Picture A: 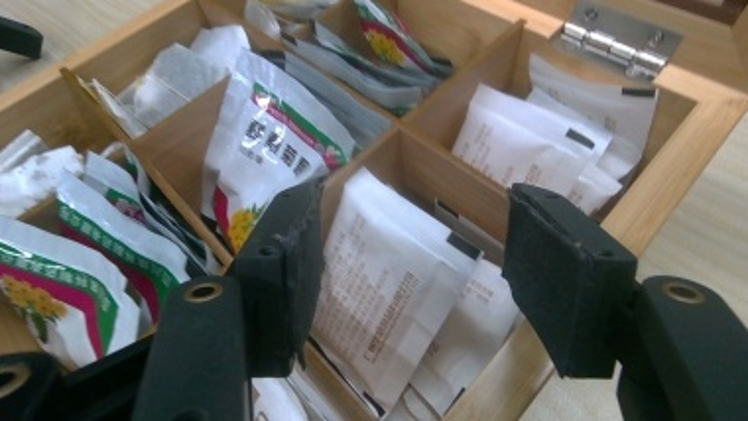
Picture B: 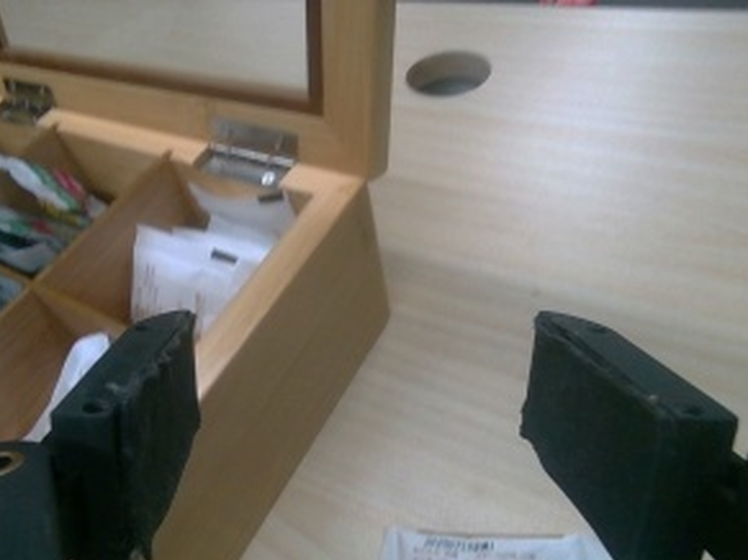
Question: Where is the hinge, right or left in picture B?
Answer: Left.

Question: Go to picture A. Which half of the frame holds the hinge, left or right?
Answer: Right.

